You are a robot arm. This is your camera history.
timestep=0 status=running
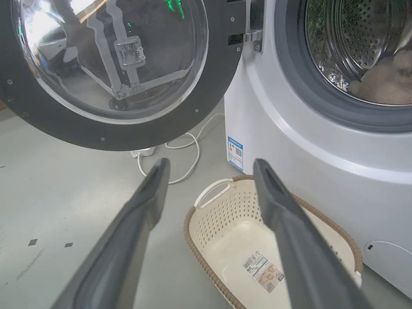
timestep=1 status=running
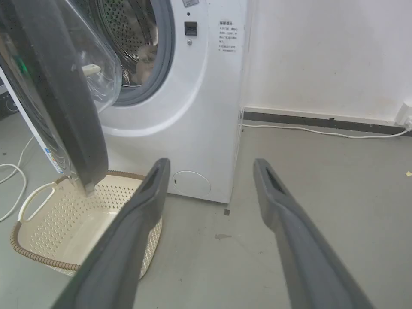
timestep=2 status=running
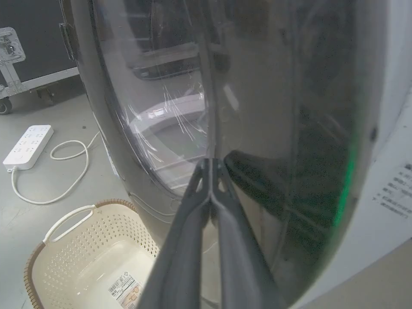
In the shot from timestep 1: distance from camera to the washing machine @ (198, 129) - 47.1 cm.
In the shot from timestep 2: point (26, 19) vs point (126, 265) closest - Point (126, 265).
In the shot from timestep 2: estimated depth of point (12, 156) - 74.3 cm.
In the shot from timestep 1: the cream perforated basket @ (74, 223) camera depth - 58.6 cm.
